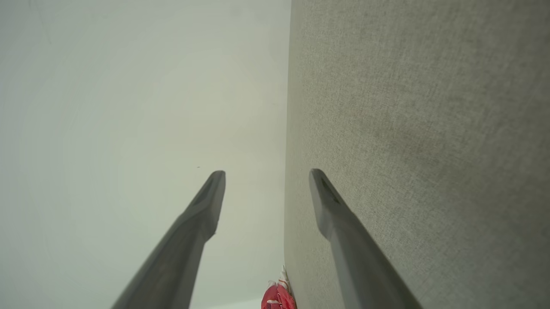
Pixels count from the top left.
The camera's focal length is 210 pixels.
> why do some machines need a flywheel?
A flywheel stores rotational energy and helps keep the machine's speed steady.
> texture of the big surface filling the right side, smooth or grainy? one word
Grainy
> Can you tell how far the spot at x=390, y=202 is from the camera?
15.0 cm, roughly.
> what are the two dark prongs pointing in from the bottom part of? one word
Gripper
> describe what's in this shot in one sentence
A two-fingered gripper is in front of a plain pale surface on the left and a large greyish-tan surface with a fabric-like look on the right, with a bit of something red at the bottom edge.
